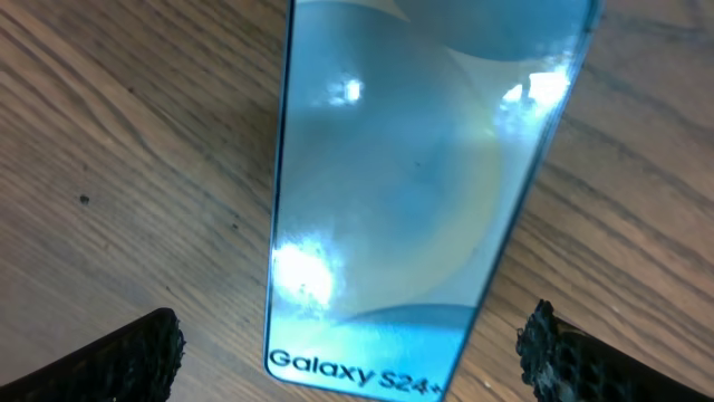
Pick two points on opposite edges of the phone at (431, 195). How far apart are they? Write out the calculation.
Real size ≈ 7.6 cm
Edge pixels: (274, 183), (521, 202)
Size in the image = √((521 - 274)² + (202 - 183)²) = 248 px
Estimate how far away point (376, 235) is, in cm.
11.6
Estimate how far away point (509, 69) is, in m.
0.09
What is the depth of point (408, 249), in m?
0.12
